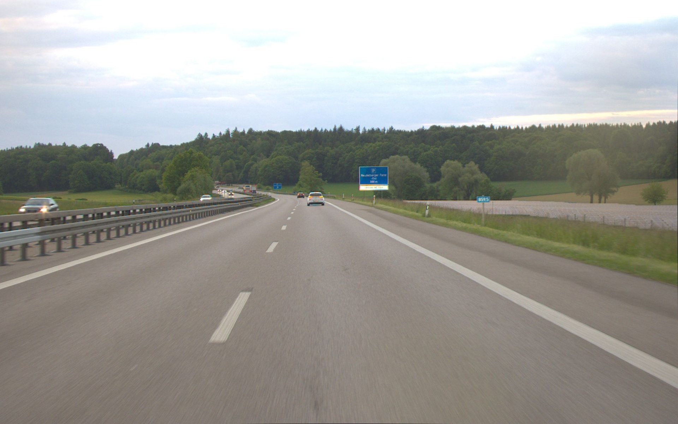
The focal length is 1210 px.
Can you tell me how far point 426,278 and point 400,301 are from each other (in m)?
4.80

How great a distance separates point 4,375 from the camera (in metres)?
10.2

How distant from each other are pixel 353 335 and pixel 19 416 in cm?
544

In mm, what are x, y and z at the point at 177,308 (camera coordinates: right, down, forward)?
(-2143, 1340, 16248)

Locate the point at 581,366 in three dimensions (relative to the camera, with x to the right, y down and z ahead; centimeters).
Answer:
(222, 143, 1097)

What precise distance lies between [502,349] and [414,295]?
20.5 feet

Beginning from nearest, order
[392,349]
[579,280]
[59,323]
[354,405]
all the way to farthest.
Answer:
[354,405], [392,349], [59,323], [579,280]

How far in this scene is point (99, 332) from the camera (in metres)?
13.5

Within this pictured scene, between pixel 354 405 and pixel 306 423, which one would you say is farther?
pixel 354 405

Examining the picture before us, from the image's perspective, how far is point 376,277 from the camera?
72.0 feet

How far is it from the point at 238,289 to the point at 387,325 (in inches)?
213

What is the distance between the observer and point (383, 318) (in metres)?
15.0

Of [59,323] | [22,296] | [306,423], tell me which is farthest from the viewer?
[22,296]

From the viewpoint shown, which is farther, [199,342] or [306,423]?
[199,342]

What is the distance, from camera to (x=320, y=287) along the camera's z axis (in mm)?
19606

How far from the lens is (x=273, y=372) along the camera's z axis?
10.5 meters

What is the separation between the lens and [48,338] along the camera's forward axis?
1275 centimetres

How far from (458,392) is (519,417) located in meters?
1.14

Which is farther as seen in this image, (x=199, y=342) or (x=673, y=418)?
(x=199, y=342)

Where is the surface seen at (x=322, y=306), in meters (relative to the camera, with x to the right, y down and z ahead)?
(-0.19, 1.35, 16.60)

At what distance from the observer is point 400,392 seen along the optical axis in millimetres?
9403

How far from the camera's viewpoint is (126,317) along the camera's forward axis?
14974 millimetres

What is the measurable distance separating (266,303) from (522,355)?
19.7 ft
